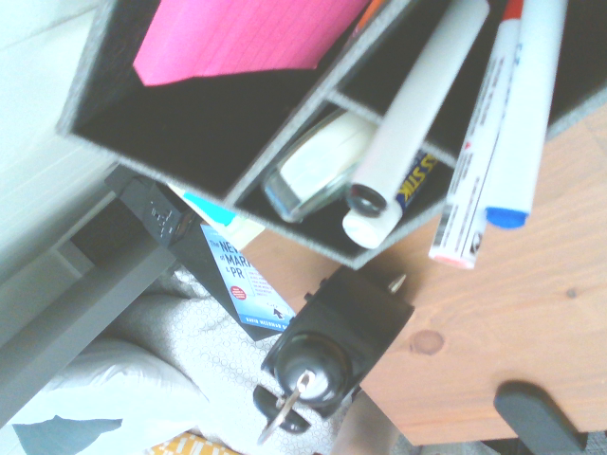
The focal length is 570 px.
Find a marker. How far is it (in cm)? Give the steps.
Location: (380, 174)
Opposite edges: (397, 93), (437, 114)
Apparent span = sqrt((437 - 397)^2 + (114 - 93)^2) = 45 px
Real span: about 1.5 cm
Distance from the camera = focal length * real span / apparent span = 570 * 1.5 / 45 = 19.0 cm
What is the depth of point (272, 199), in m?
0.233
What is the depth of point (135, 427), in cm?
113.0
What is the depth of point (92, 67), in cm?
20.1
